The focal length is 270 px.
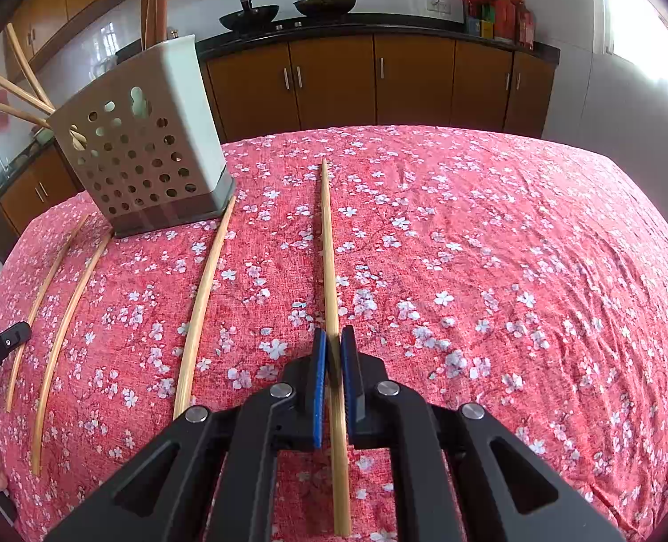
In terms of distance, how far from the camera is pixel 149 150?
0.15 metres

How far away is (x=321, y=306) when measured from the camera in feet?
0.48

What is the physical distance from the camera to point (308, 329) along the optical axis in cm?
13.7

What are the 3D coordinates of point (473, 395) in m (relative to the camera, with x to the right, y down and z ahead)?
(0.065, 0.058, 0.106)

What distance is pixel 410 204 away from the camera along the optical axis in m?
0.20

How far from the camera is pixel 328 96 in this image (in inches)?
43.63

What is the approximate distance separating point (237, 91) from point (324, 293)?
1285 millimetres

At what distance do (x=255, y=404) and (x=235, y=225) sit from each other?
0.513 feet

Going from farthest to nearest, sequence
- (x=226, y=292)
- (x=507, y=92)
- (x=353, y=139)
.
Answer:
1. (x=507, y=92)
2. (x=353, y=139)
3. (x=226, y=292)

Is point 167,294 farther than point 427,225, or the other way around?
point 427,225

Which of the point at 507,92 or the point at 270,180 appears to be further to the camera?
the point at 507,92

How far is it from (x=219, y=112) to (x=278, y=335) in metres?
1.34

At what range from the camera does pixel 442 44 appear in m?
0.89

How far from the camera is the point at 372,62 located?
98.5 centimetres

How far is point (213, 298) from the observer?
0.15 m

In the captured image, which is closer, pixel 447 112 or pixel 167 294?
pixel 167 294

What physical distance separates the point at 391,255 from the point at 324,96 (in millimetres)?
1243

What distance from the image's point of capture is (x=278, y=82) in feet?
3.34

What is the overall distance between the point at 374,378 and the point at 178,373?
0.11m

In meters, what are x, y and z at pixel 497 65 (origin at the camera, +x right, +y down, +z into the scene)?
(0.869, -1.085, 0.946)

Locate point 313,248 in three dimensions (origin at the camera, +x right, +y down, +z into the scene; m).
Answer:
(-0.013, -0.014, 0.174)

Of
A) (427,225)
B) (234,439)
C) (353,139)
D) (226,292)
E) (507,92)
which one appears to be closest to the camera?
(234,439)

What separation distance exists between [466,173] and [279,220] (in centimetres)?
17.7
